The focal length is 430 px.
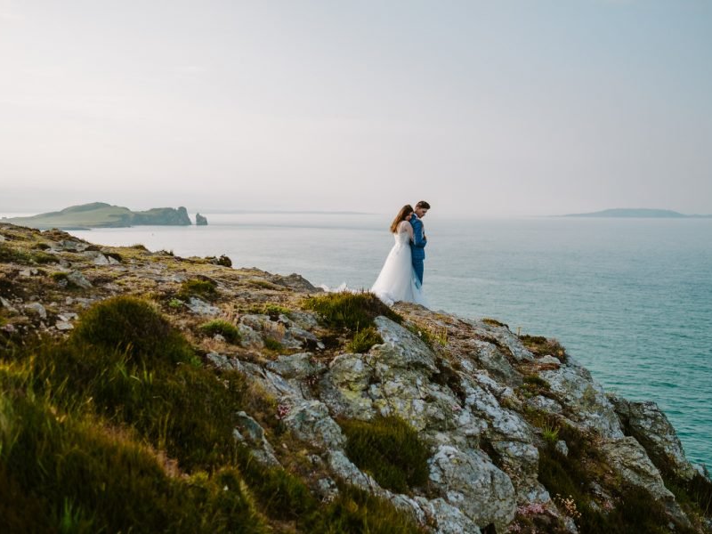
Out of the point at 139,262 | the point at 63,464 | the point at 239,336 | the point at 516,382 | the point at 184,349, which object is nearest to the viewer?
the point at 63,464

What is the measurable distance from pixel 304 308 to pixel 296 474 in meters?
7.57

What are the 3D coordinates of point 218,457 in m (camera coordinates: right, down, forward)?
(-1.61, 2.23, 5.05)

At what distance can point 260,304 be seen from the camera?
1292 centimetres

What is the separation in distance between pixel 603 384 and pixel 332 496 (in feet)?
181

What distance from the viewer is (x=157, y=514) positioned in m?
3.68

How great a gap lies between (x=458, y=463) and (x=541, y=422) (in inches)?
204

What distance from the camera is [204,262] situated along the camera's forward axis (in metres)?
22.5

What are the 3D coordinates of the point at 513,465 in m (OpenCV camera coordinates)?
(3.47, 4.38, 9.55)

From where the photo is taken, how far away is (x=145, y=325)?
693cm

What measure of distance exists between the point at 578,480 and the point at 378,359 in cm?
587

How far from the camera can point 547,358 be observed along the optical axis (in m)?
16.6

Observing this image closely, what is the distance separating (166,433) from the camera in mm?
5036

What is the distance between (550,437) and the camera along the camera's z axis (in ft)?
37.0

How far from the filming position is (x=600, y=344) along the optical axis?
67147 mm

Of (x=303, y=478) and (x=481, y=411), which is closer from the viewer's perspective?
(x=303, y=478)

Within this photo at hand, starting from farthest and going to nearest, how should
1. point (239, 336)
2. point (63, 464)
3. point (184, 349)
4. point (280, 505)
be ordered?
point (239, 336) > point (184, 349) > point (280, 505) > point (63, 464)

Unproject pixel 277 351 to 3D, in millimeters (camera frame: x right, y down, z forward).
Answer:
(-1814, 1966, 9936)

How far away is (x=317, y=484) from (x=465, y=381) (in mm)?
6572

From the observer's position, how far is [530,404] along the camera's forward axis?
1289 cm

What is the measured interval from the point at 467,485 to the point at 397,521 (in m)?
2.99

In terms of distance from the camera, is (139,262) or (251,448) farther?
(139,262)

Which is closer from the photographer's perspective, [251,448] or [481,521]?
[251,448]
